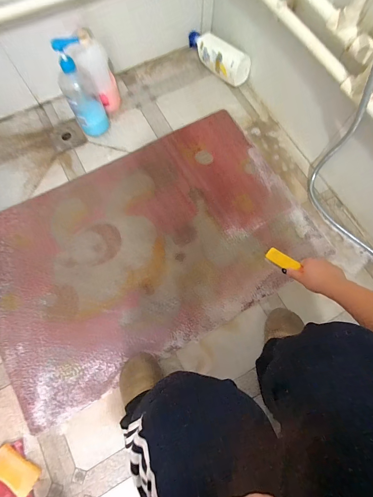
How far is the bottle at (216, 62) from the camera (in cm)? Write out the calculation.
Opposite edges: (188, 38), (248, 76)
Actual size ≈ 23.6 cm
Size in the image = √((248 − 188)² + (76 − 38)²) = 71 px
Focal length ≈ 260 px
Depth = focal length × actual size / size in the image = 260 × 23.6 / 71 = 86.4 cm
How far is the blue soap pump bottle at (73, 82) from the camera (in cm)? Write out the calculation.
Opposite edges: (59, 37), (96, 137)
Actual size ≈ 29.5 cm
Size in the image = √((96 − 59)² + (137 − 37)²) = 107 px
Depth = focal length × actual size / size in the image = 260 × 29.5 / 107 = 71.7 cm
